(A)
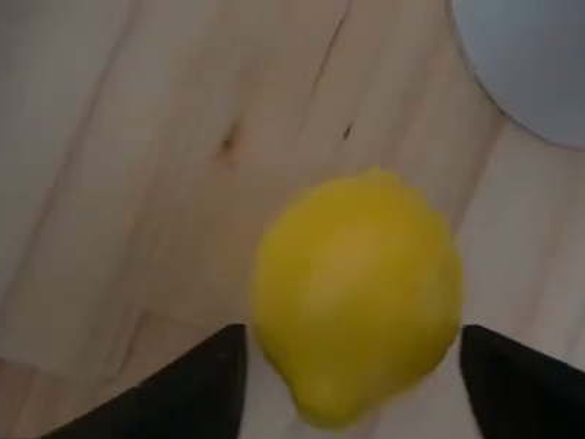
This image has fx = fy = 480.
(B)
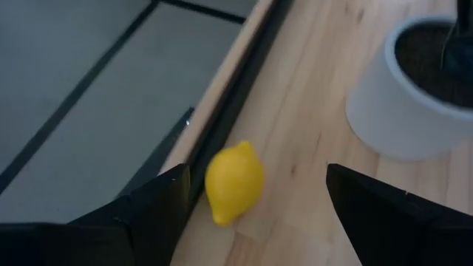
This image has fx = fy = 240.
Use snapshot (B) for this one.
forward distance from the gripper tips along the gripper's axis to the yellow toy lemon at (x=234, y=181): 5.2 cm.
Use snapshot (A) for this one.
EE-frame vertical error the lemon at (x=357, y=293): Up 1.8 cm.
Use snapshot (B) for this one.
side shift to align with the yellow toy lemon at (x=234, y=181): Left 1.3 cm.
